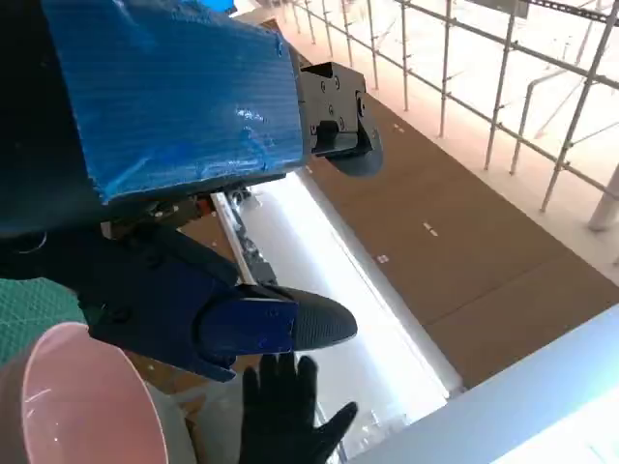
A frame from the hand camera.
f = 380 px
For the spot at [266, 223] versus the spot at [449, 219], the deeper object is the spot at [266, 223].
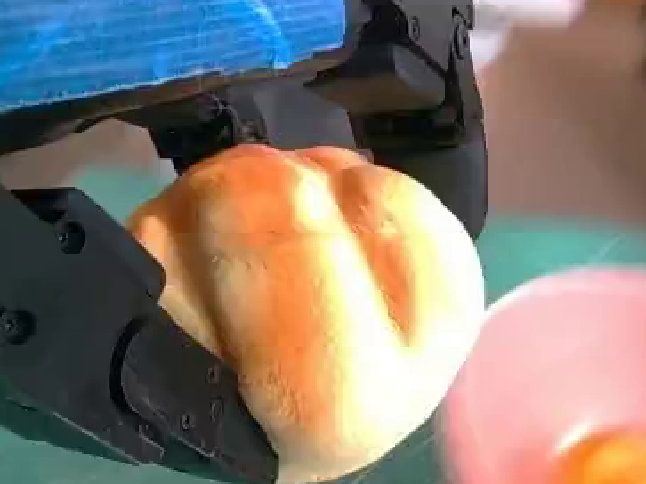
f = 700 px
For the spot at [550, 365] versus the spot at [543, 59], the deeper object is the spot at [543, 59].
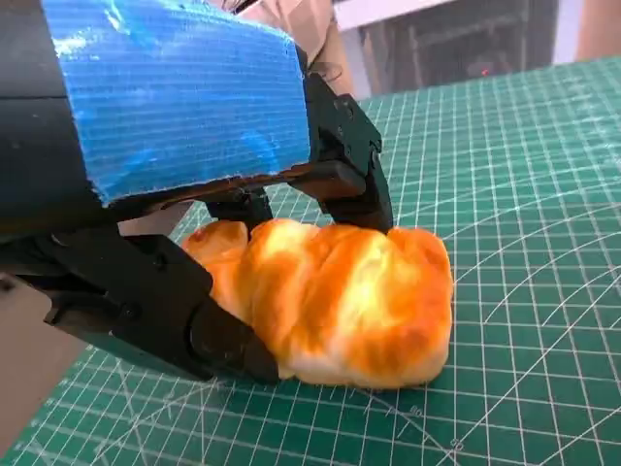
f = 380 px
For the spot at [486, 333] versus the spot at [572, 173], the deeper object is the spot at [572, 173].
